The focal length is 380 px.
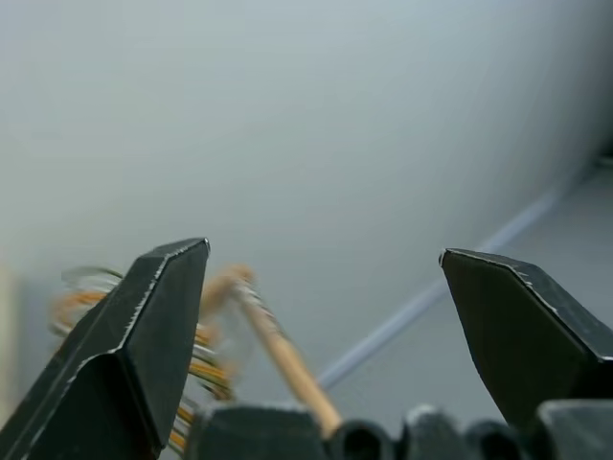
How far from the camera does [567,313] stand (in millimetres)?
65

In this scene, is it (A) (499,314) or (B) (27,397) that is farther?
(A) (499,314)

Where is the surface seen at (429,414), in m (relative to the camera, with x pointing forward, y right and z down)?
(0.056, 0.019, 0.028)

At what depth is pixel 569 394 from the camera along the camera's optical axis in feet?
0.204

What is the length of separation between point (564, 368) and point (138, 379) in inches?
2.77

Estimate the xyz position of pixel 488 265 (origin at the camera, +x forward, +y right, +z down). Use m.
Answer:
(0.084, 0.041, 0.009)

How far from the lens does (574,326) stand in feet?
0.206

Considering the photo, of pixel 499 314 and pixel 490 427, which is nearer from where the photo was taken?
pixel 490 427

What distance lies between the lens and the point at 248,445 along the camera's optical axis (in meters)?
0.046

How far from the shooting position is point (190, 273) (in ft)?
0.292

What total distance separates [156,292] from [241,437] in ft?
0.110

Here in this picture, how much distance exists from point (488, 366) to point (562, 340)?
2.5cm

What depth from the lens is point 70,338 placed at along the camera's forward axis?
0.061m

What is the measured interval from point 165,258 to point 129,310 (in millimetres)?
16

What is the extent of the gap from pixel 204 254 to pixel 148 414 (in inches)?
1.81

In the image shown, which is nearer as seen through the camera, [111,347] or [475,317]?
[111,347]

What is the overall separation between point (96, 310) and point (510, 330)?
0.079 m

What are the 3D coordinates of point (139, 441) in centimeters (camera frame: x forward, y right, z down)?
(6.6, -2.9, 3.8)

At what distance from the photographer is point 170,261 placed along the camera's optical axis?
78 mm

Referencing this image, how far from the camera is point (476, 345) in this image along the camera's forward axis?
90 millimetres

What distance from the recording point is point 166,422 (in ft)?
0.232
